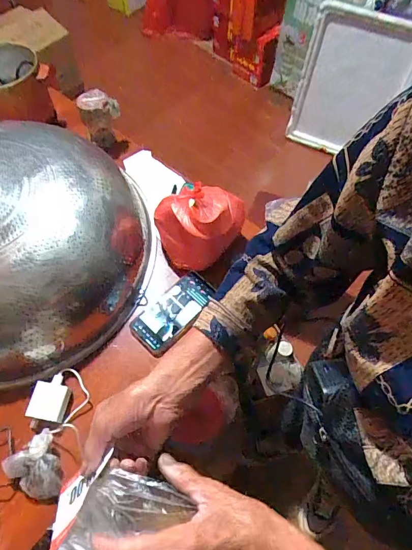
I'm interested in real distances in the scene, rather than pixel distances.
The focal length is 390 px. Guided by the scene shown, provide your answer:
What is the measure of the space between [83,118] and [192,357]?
71.8 centimetres

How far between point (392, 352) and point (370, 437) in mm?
96

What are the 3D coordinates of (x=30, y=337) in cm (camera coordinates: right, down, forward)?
(-28.3, 10.2, 63.2)

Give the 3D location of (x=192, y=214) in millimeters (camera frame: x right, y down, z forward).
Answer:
(-23, -102, 662)

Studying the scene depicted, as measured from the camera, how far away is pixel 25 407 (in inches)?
25.63

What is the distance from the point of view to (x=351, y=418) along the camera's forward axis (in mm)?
375

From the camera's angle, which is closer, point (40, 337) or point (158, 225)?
point (40, 337)

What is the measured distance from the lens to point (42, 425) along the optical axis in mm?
628

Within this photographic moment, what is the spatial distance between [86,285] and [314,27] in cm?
168.3

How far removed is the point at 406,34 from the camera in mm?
1719

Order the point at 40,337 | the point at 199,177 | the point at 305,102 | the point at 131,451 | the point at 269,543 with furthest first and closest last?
1. the point at 199,177
2. the point at 305,102
3. the point at 40,337
4. the point at 131,451
5. the point at 269,543

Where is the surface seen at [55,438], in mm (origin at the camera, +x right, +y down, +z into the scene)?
(-239, 258, 619)

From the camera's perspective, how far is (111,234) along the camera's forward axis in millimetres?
736

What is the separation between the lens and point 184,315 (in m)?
0.731

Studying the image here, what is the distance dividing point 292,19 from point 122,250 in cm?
174.1

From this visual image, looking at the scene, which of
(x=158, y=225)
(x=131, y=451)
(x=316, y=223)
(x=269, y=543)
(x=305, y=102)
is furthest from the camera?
(x=305, y=102)

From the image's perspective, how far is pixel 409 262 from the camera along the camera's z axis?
23.3 cm

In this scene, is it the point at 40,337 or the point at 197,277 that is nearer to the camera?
the point at 40,337

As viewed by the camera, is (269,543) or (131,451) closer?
(269,543)

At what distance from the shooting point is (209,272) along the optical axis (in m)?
0.770

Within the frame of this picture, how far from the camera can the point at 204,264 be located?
0.761 m

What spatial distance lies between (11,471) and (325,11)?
1962 millimetres

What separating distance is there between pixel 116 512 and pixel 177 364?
135mm
